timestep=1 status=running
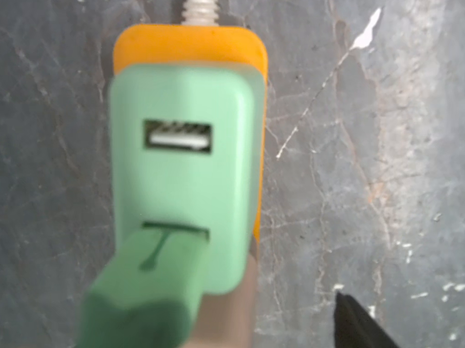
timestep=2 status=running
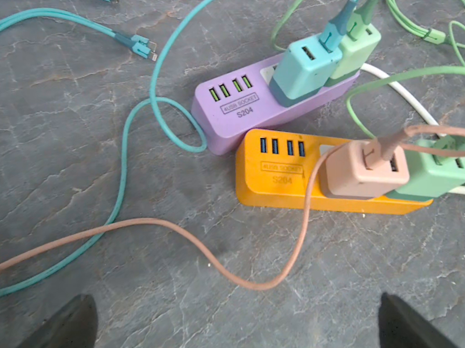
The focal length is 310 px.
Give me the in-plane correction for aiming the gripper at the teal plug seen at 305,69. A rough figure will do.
49 millimetres to the right; 30 millimetres up
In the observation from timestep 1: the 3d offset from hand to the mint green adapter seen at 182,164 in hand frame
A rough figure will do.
9 millimetres to the left; 60 millimetres up; 16 millimetres back
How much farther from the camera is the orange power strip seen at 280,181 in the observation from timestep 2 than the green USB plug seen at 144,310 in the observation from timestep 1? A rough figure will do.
186 millimetres
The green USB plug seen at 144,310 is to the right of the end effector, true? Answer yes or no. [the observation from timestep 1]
no
